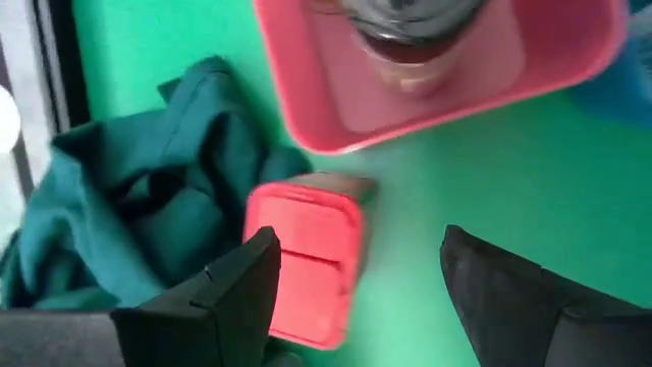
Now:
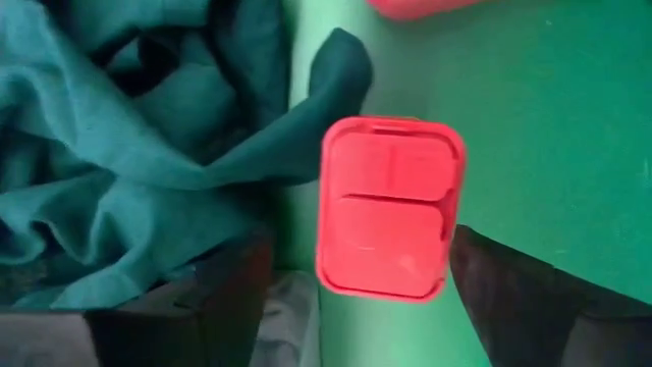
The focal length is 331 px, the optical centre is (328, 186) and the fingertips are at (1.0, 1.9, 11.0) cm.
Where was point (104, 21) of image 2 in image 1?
[122, 165]
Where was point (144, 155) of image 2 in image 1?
[139, 289]
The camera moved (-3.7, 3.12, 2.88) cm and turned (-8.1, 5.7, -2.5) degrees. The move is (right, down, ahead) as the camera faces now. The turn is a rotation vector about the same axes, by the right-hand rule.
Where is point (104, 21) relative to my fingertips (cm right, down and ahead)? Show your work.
In image 1: (122, 165)
Lens distortion: small
Corrected for the turn = (122, 165) rotated by (8.1, -5.7, 2.5) degrees = (70, 103)
Shift in y = 103 - 21 = 82 px
Pixels from centre = 103 - 186 = -83 px
Depth = (focal length * move down - pixels from centre * move ahead) / shift = (331 * 3.12 - (-83) * 2.88) / 82 = (1032.72 - (-239.04)) / 82 = 1271.76 / 82 = 15.5 cm
Right of the camera: about -10.7 cm
Down from the camera: about -7.8 cm
Offset = (right, down, depth) - fingertips = (-10.7, -7.8, 15.5) - (1.0, 1.9, 11.0) = (-11.7, -9.7, 4.5) cm
Would closing now pinch that exact spot? no
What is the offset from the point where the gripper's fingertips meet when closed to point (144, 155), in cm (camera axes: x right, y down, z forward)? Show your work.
In image 1: (139, 289)
Lens distortion: small
Corrected for the turn = (139, 289) rotated by (8.1, -5.7, 2.5) degrees = (96, 235)
Shift in y = 235 - 155 = 80 px
Pixels from centre = 235 - 186 = 49 px
Depth = (focal length * move down - pixels from centre * move ahead) / shift = (331 * 3.12 - 49 * 2.88) / 80 = (1032.72 - 141.12) / 80 = 891.6 / 80 = 11.1 cm
Right of the camera = (x - centre x) * depth / focal length = (144 - 328) * 11.1 / 331 = -6.2 cm
Down from the camera = (y - centre y) * depth / focal length = (155 - 186) * 11.1 / 331 = -1.0 cm
Offset = (right, down, depth) - fingertips = (-6.2, -1.0, 11.1) - (1.0, 1.9, 11.0) = (-7.2, -2.9, 0.1) cm
Would closing now pinch that exact spot? no
